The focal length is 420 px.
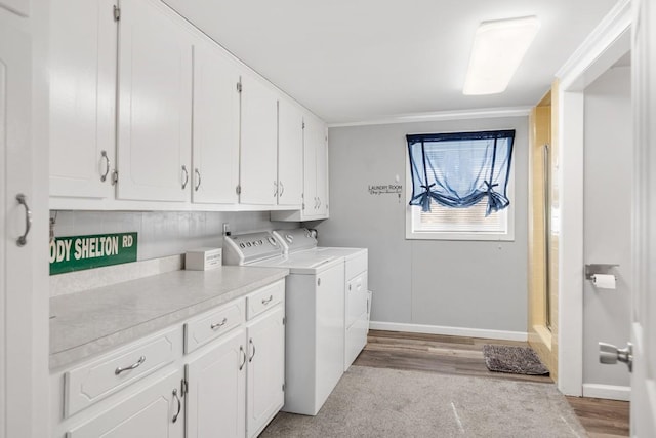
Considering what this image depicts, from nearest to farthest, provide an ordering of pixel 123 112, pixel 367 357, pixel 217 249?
1. pixel 123 112
2. pixel 217 249
3. pixel 367 357

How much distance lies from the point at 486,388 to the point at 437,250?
160cm

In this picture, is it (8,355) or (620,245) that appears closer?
(8,355)

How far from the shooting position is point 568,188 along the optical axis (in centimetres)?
295

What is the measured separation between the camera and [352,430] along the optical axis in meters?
2.56

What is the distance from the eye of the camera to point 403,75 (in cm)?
308

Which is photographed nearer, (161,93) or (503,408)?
(161,93)

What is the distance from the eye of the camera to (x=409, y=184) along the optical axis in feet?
14.9

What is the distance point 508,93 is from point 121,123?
3103 mm

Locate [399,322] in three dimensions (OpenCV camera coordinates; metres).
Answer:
(0.78, 1.13, 4.57)

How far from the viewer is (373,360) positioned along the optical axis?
12.2 feet

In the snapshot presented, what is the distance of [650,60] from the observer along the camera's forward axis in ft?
2.61

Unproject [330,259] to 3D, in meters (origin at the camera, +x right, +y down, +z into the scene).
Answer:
(0.02, 0.31, 3.26)

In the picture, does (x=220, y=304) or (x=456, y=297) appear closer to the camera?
(x=220, y=304)

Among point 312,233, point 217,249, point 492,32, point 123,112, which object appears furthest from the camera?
point 312,233

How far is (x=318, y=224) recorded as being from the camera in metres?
4.82

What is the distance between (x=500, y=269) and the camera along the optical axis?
14.0 ft

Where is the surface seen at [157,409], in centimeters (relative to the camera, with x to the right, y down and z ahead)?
(-62, 70, 153)

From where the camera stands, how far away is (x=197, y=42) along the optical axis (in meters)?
2.29

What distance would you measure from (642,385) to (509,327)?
363 centimetres

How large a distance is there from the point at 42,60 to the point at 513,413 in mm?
3074

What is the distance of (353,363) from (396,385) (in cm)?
53

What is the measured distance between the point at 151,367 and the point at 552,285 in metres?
2.99
